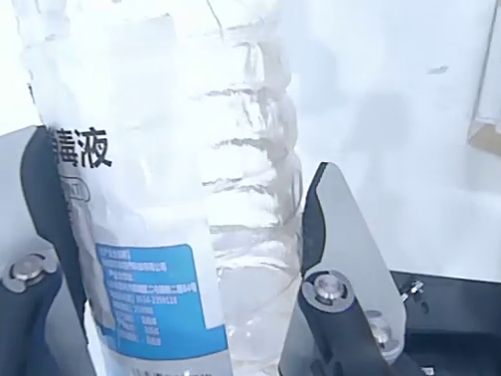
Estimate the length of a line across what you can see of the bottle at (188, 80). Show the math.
Actual span ≈ 5.4 cm
Edges: (38, 111), (283, 62)
Apparent span = sqrt((283 - 38)^2 + (111 - 62)^2) = 250 px
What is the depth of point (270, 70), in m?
0.10
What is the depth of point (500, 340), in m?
0.71
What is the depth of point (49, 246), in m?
0.09
